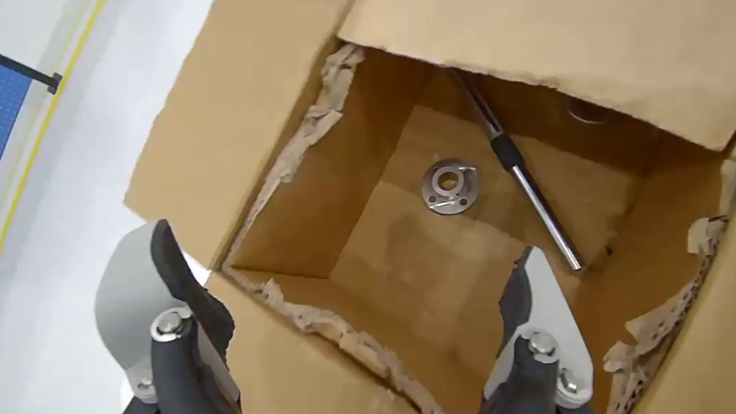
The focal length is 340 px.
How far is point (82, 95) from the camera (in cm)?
189.2
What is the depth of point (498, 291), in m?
0.300
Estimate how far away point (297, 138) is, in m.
0.241
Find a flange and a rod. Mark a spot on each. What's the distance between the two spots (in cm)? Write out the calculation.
Flange: at (450, 187), depth ≈ 33.1 cm
Rod: at (535, 195), depth ≈ 28.8 cm
Gap in the image plane ≈ 6.3 cm
Depth gap = 33.1 − 28.8 = 4.3 cm
Straight-line distance = √(gap in the image plane² + depth gap²) = √(6.3² + 4.3²) = 7.6 cm
